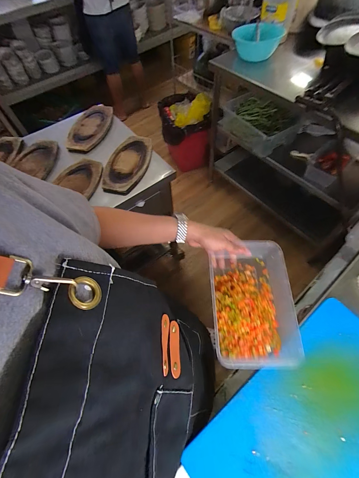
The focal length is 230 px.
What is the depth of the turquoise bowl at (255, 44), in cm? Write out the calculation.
Endpoints: (231, 33), (285, 33)
Actual size ~ 26.8 cm
Size in the image = 285 - 231 = 54 px
Depth = focal length * actual size / size in the image = 230 * 26.8 / 54 = 114.1 cm
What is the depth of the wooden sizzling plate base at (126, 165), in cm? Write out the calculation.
Endpoints: (142, 137), (112, 193)
Actual size ~ 25.0 cm
Size in the image = sqrt((142 - 112)**2 + (193 - 137)**2) = 64 px
Depth = focal length * actual size / size in the image = 230 * 25.0 / 64 = 89.8 cm
